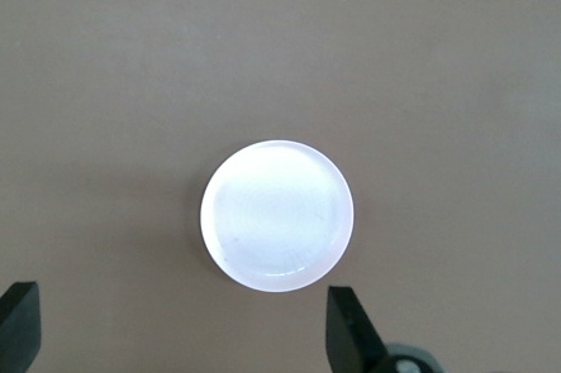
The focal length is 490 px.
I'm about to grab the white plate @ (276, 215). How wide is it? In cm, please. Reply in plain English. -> I'd say 18 centimetres.
